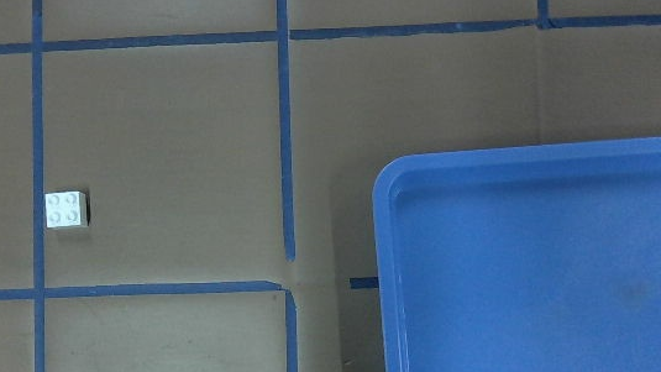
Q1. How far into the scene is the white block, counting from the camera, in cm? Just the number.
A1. 54.5

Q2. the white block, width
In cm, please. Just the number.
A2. 3.8

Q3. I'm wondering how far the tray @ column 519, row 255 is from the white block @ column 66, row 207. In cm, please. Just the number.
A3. 42.7

